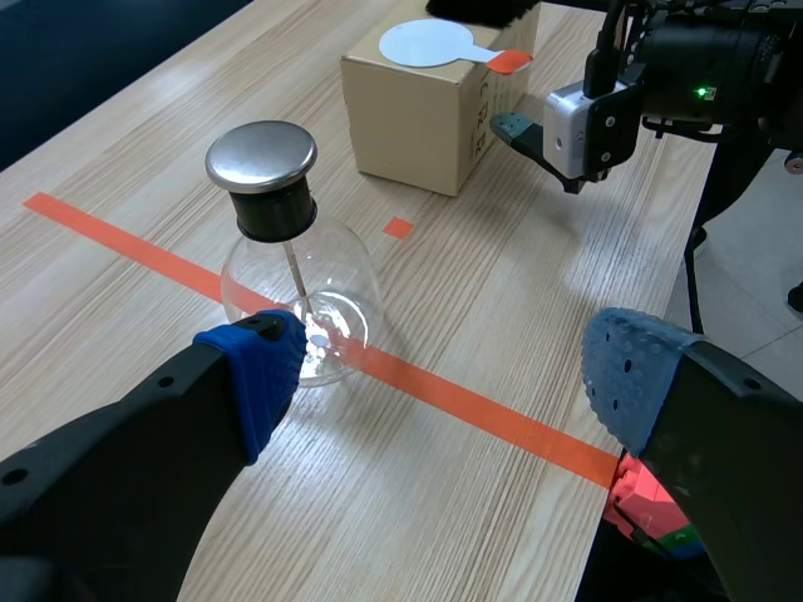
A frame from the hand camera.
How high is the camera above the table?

about 28.7 centimeters

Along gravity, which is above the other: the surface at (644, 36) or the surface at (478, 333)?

the surface at (644, 36)

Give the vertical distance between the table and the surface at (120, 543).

about 21.0 centimeters

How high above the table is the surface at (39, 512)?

about 22.7 centimeters

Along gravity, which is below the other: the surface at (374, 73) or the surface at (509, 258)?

the surface at (509, 258)

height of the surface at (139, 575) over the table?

about 20.3 centimeters

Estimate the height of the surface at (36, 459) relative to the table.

about 22.5 centimeters

